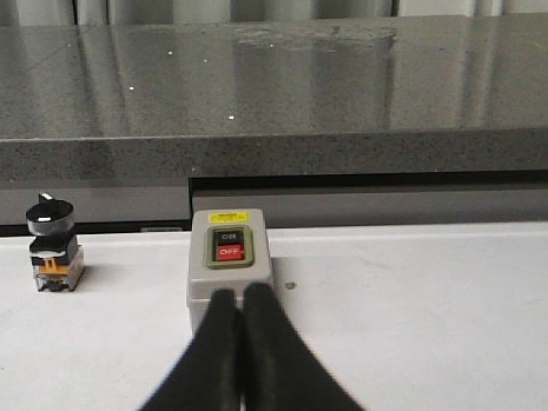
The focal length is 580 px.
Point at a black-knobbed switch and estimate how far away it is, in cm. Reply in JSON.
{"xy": [53, 245], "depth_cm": 43.6}
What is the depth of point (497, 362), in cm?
37.4
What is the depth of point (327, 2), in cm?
106.2
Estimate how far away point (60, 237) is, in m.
0.438
